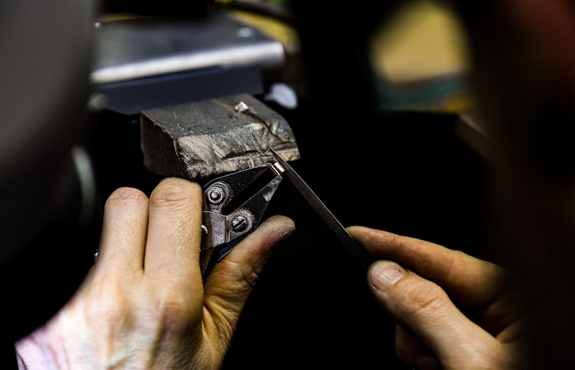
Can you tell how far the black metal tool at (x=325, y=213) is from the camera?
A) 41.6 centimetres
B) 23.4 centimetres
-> B
